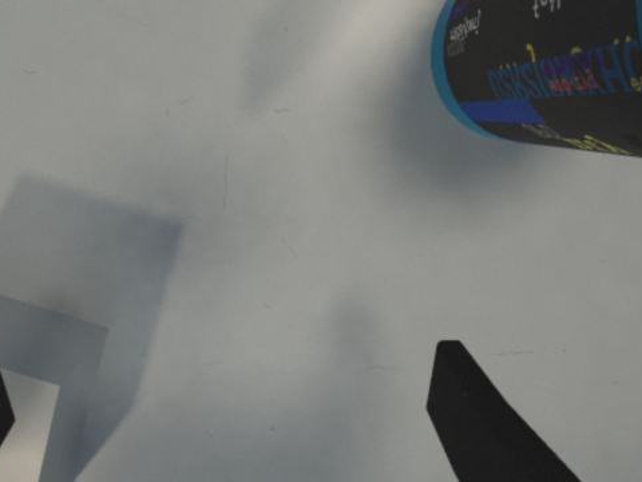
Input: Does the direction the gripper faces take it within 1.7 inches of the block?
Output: No
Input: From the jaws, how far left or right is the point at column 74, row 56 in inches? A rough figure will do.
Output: Left by 2 inches
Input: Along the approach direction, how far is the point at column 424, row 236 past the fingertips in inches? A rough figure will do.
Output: About 3 inches
